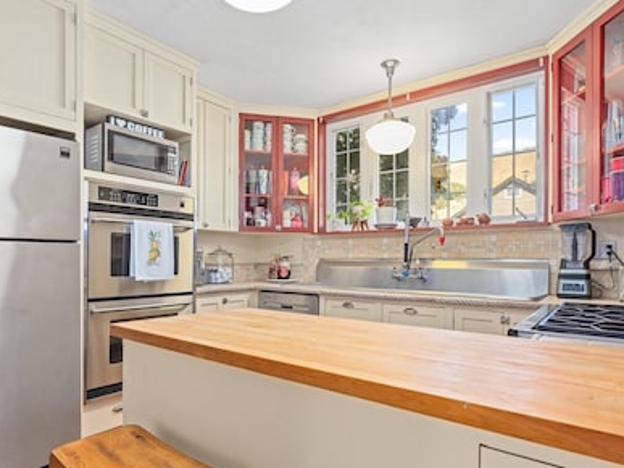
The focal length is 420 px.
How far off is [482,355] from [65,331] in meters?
2.04

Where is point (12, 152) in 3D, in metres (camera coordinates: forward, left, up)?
(1.96, 1.40, 0.38)

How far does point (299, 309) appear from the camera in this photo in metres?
3.26

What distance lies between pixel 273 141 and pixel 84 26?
185 centimetres

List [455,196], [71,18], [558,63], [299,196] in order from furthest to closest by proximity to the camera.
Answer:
[299,196] → [455,196] → [558,63] → [71,18]

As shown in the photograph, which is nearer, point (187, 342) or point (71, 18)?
point (187, 342)

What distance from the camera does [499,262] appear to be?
300cm

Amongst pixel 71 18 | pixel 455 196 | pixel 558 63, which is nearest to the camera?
pixel 71 18

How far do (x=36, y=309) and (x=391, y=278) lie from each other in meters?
2.45

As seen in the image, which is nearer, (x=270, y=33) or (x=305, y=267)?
(x=270, y=33)

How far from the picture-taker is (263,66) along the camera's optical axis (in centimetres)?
311

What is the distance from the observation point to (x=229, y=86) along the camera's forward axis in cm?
348

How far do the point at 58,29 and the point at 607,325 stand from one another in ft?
9.36

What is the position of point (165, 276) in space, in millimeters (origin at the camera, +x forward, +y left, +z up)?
(2635, 932, -277)

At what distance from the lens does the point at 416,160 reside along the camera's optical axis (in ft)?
11.3

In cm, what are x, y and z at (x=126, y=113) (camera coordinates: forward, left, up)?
(259, 114, 73)

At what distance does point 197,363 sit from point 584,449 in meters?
0.88

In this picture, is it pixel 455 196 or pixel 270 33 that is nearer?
pixel 270 33

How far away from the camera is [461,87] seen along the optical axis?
3.21 metres

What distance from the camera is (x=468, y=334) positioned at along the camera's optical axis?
1143mm

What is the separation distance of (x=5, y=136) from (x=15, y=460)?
4.94 ft

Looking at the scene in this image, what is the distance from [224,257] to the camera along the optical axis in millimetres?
4018

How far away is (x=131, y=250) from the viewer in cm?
247
